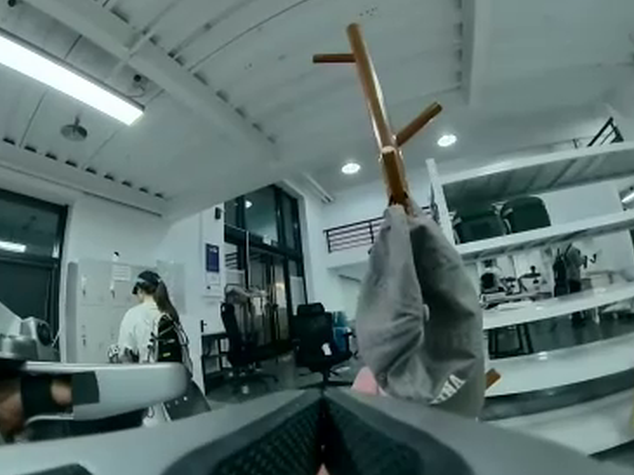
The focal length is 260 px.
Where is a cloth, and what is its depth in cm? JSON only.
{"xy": [417, 303], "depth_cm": 22.5}
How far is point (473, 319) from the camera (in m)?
0.235
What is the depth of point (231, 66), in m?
1.437
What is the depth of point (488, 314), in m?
1.358
